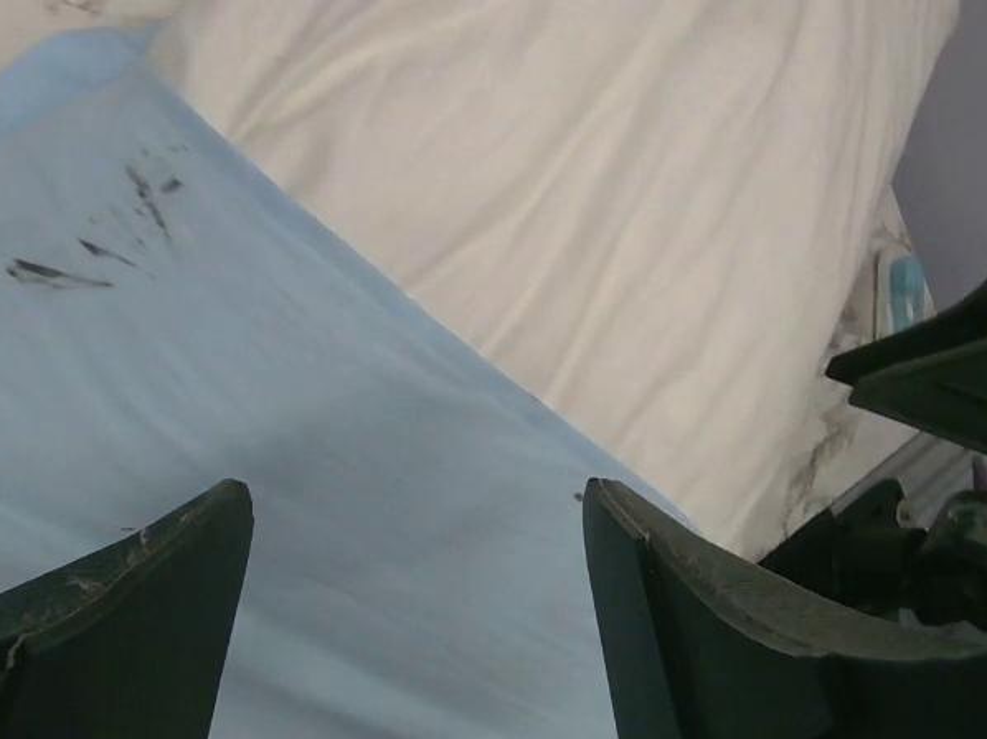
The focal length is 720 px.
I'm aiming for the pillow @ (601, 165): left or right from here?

right

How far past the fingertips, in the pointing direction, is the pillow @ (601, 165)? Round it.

13 cm

